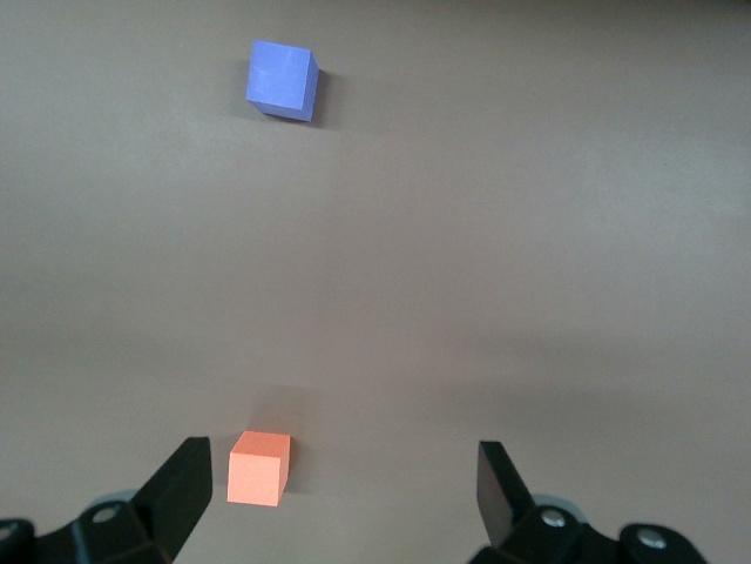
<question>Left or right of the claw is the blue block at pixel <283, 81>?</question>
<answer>left</answer>
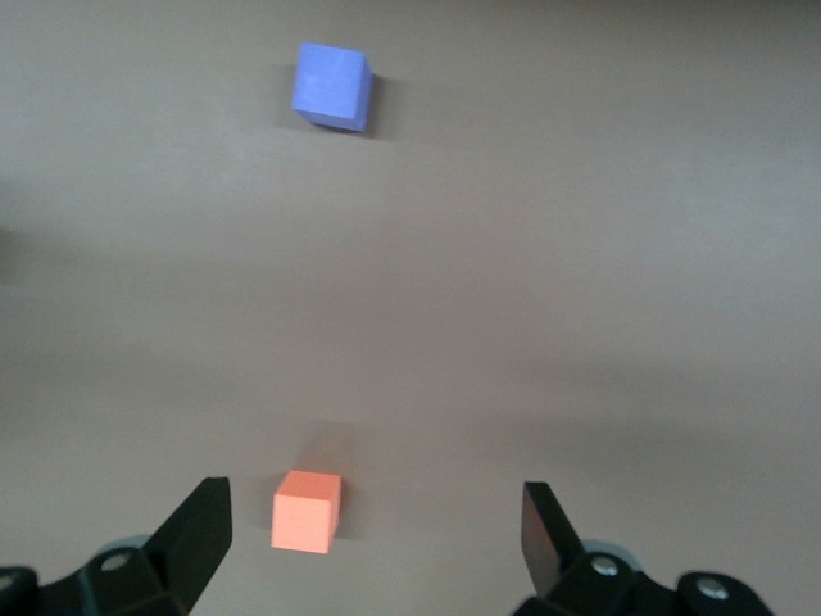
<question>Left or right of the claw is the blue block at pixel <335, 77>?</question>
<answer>left</answer>
